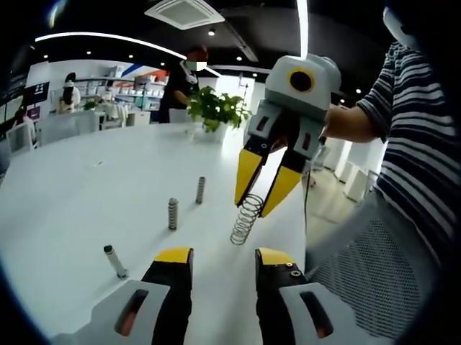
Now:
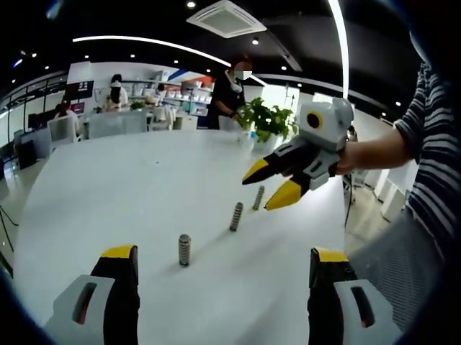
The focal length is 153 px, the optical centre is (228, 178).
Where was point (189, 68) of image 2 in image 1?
[144, 62]
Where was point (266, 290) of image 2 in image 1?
[217, 296]
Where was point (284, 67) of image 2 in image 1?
[239, 58]
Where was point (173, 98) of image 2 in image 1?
[126, 94]
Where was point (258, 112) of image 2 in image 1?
[207, 101]
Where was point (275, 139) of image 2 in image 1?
[225, 127]
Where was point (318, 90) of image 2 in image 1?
hidden
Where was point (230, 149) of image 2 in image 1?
[177, 142]
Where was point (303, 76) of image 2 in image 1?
[259, 66]
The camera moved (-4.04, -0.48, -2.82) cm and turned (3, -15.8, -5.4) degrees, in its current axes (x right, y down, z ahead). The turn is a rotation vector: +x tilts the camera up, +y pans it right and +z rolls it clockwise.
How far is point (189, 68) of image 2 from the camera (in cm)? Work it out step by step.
Match in image 1: (144, 62)
Lens distortion: too large to triangulate
Depth by eye ≈ 407.9 cm
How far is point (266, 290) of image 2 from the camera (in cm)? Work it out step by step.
Match in image 1: (217, 296)
Lens distortion: too large to triangulate
Depth by eye ≈ 16.1 cm
